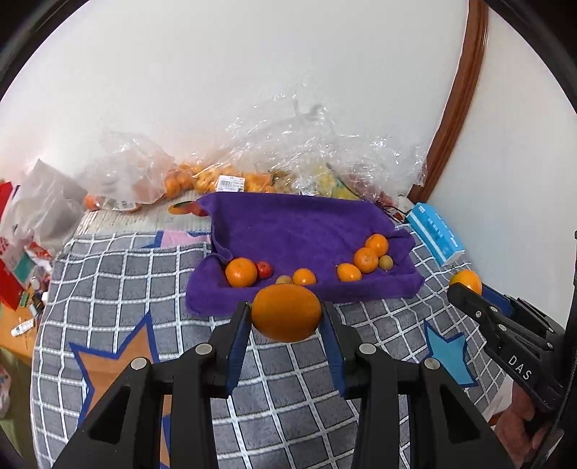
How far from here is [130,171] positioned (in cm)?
24.4

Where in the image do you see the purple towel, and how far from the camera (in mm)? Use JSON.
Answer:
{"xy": [299, 224], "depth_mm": 405}

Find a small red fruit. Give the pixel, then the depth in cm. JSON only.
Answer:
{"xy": [264, 270], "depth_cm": 29.3}

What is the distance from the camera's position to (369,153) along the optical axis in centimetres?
39.0

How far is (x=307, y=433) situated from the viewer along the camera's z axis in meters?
0.167

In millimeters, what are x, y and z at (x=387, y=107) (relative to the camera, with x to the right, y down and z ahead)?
(274, -384, 455)

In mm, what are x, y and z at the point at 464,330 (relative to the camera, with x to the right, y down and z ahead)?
(337, 150, 294)

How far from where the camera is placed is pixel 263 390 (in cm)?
19.8

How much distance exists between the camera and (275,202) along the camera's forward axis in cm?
40.2

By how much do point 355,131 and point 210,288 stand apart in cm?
50.9

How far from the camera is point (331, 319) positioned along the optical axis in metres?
0.098

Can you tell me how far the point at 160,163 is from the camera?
0.308m

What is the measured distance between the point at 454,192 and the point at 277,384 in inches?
29.59

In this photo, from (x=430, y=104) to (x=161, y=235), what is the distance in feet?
2.581

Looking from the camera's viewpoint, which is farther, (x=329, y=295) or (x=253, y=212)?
(x=253, y=212)

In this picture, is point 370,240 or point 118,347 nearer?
point 118,347

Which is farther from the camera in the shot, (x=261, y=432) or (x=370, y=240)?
(x=370, y=240)

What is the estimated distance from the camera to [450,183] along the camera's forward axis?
1.874 ft

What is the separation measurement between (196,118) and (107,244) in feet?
0.991
